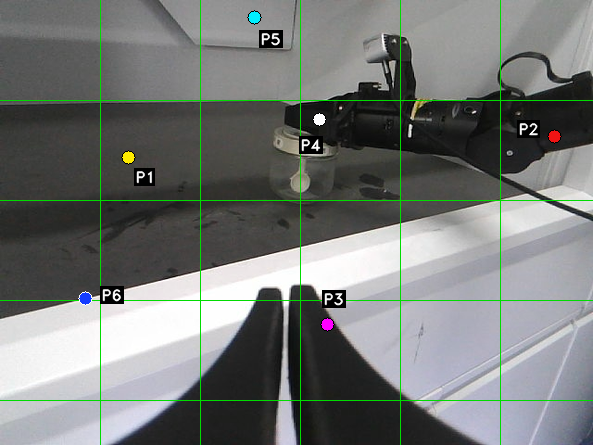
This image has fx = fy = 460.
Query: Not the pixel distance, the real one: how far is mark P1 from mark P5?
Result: ~21.6 inches
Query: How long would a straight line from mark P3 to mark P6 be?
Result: ~11.7 inches
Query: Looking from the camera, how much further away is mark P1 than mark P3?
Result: ~22.3 inches
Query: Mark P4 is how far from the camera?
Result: ~19.8 inches
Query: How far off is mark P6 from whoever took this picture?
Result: ~13.6 inches
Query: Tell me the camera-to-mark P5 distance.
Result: ~41.1 inches
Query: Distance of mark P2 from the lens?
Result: ~15.2 inches
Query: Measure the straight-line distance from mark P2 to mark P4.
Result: ~8.8 inches
